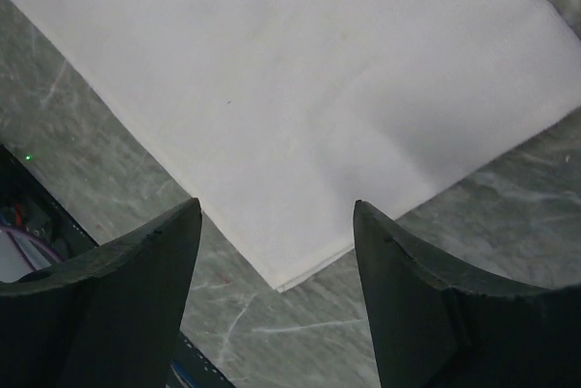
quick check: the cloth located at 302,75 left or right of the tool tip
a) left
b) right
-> b) right
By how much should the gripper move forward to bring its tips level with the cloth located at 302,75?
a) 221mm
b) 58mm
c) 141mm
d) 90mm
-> d) 90mm
